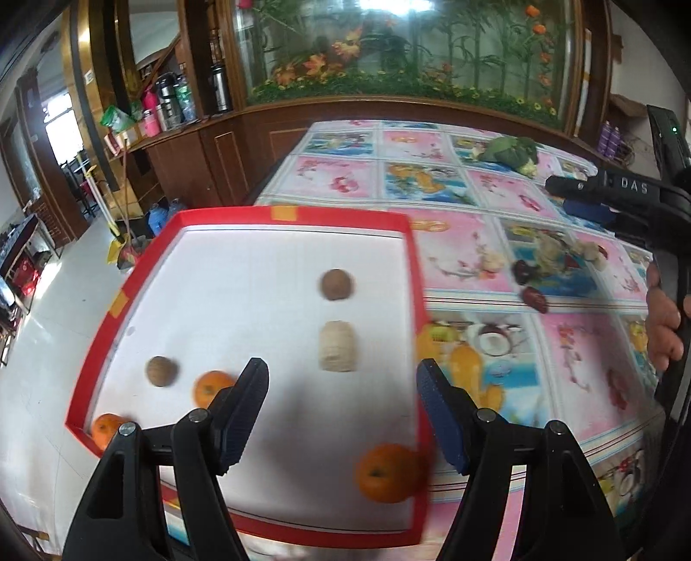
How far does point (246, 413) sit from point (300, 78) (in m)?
1.424

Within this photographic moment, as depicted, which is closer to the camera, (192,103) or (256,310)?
(256,310)

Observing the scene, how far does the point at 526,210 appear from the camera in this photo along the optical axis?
309 mm

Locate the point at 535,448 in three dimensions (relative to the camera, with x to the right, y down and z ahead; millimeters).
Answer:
(61, 50, 57)

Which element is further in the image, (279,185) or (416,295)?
(279,185)

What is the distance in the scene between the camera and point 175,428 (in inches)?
2.42

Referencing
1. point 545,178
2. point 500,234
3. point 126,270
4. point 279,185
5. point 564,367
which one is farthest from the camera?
point 126,270

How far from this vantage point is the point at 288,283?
0.223 meters

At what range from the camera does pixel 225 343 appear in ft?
0.604

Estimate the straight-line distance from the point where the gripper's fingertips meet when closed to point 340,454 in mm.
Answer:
62

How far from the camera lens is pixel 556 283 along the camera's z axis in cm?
22.0

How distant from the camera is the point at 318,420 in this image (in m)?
0.151

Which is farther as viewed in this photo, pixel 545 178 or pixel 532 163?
pixel 545 178

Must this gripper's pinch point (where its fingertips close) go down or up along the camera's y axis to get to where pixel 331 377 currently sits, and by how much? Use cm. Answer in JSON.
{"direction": "down", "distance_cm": 2.2}

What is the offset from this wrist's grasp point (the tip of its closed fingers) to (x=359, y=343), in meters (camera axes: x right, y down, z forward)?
(0.012, 0.002, 0.057)

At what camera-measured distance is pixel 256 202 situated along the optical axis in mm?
314

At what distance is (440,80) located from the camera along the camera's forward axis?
932mm

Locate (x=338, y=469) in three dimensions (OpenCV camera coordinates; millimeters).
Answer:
(-3, 104, 131)

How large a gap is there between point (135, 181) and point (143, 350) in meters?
1.957

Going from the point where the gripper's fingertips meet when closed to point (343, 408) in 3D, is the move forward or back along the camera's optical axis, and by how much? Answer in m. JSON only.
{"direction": "forward", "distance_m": 0.026}

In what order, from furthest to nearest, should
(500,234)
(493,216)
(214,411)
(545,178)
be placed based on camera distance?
(545,178) → (493,216) → (500,234) → (214,411)

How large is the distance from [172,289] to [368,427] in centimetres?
21.0

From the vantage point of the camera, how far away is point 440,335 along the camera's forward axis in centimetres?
19.5

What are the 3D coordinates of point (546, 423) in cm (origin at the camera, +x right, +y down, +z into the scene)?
(15.0, 9.7, 13.5)

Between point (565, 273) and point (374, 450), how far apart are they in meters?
0.285

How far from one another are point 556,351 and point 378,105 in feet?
4.076

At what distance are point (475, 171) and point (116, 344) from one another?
0.547m
